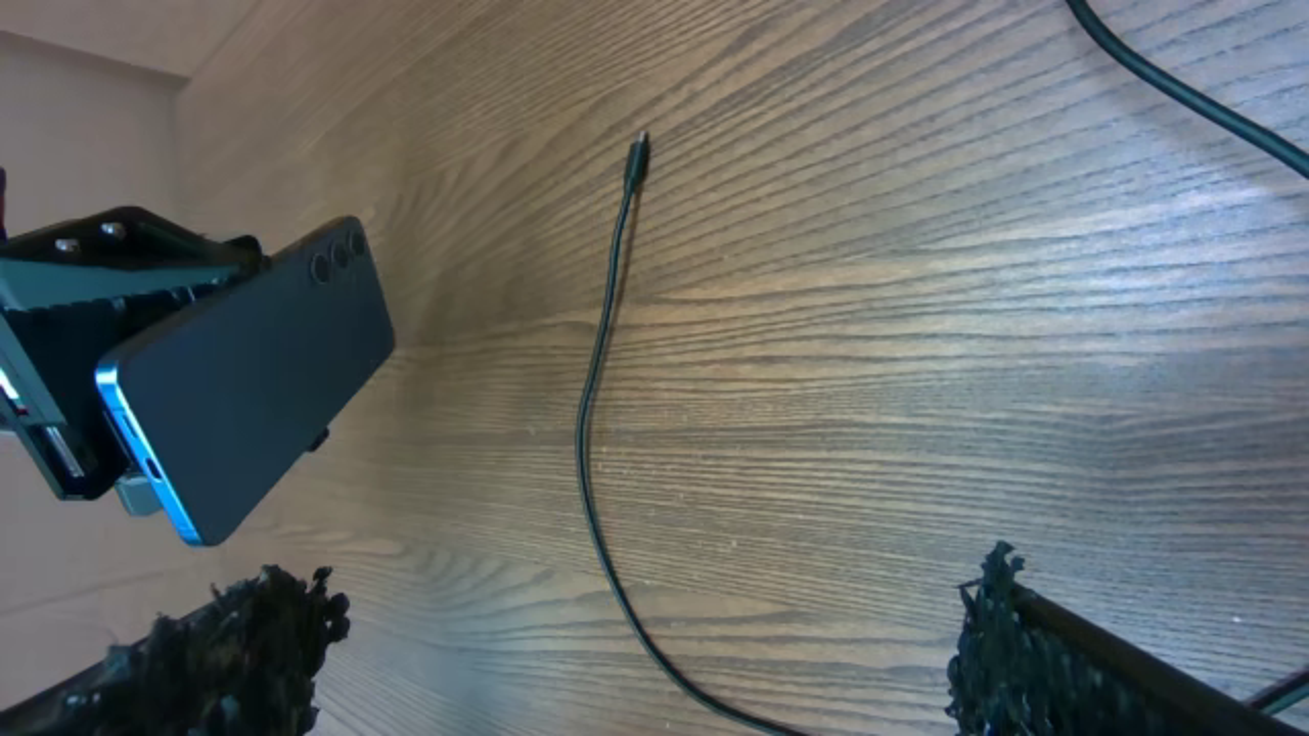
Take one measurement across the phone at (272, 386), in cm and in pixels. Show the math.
Real span ≈ 7.3 cm
Endpoints: (217, 292), (309, 449)
Span in the image = √((309 - 217)² + (449 - 292)²) = 182 px
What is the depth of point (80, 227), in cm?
25.3
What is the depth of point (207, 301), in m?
0.233
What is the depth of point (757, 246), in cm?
32.4
